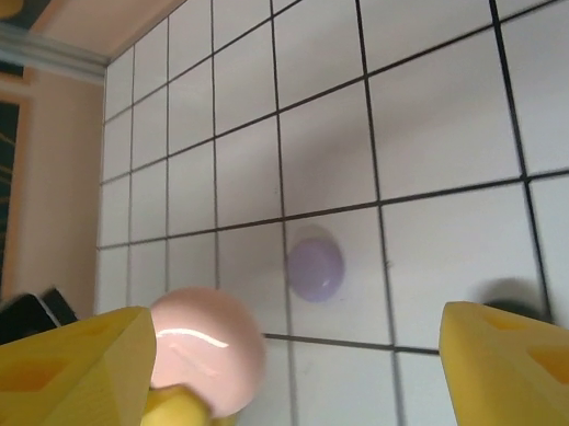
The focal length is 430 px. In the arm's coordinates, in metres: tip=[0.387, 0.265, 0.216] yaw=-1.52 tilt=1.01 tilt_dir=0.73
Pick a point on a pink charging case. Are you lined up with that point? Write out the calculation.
Pink charging case: pixel (204, 349)
Going straight down, the gripper lands at: (563, 296)
Error right in the picture ~ -0.062 m
Error up in the picture ~ -0.013 m
Picture right, in the arm's axes = (cos(yaw), sin(yaw)) = (cos(-1.52), sin(-1.52)) = (0.051, -0.999)
Picture up, in the arm's axes = (-sin(yaw), cos(yaw)) = (0.999, 0.051)
Move = error right * picture right + error up * picture up = -0.062 * (0.051, -0.999) + (-0.013) * (0.999, 0.051) = (-0.016, 0.061) m
New position = tip + move = (0.387, 0.265) + (-0.016, 0.061) = (0.371, 0.326) m
Length of the move = sqrt((-0.016)**2 + 0.061**2) = 0.063 m
Lined up (within 0.02 m)? 0.063 >= 0.02, so no
